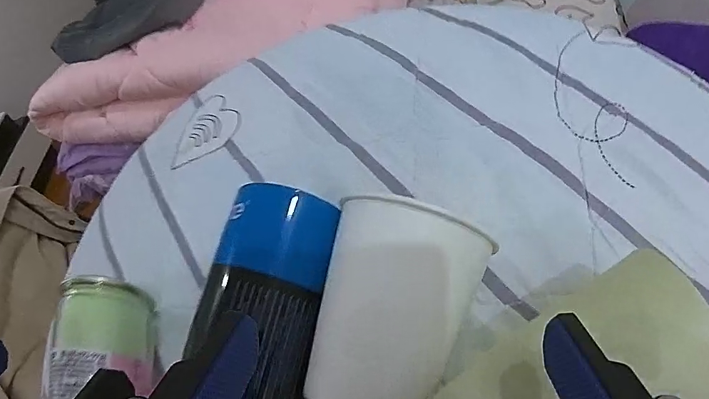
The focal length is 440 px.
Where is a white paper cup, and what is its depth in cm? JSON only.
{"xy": [393, 330], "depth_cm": 15.9}
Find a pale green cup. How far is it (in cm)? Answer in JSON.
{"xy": [662, 334], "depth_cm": 11.5}
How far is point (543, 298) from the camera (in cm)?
19.9
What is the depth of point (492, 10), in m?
0.31
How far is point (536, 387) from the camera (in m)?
0.13
